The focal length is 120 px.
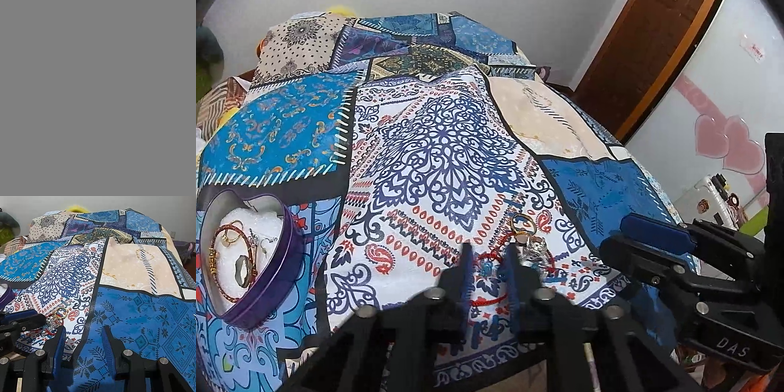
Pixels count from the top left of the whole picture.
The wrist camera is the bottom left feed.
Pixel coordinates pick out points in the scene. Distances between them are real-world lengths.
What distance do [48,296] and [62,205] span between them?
1488 millimetres

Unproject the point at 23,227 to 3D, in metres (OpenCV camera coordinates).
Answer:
(-1.042, -0.985, 1.342)

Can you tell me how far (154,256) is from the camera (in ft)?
0.957

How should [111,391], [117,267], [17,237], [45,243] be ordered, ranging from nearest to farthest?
[111,391] < [117,267] < [45,243] < [17,237]

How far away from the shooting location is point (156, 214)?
1140mm

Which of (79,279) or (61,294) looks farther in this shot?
(79,279)

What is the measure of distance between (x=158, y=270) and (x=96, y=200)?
52.77 inches

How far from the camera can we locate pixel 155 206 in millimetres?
1061

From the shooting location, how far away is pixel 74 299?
7.11 inches

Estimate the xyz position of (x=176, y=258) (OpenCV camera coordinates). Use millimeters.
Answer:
(350, -159, 441)

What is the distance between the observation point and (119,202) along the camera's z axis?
1.107 m

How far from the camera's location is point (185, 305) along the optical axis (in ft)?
0.590

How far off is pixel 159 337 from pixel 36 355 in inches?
5.46

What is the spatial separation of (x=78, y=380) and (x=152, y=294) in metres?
0.172

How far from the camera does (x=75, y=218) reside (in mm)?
613

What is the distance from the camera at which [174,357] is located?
0.121 m

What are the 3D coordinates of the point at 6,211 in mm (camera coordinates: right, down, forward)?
(-1239, -1232, 1076)

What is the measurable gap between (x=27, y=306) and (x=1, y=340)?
0.108 metres

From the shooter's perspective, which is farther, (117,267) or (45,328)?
(117,267)

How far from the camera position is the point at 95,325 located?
5.93 inches

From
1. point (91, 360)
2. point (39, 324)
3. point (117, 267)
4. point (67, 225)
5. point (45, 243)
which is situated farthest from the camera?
point (67, 225)

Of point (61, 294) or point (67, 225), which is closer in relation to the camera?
point (61, 294)

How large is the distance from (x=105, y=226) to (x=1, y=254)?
92.0 centimetres
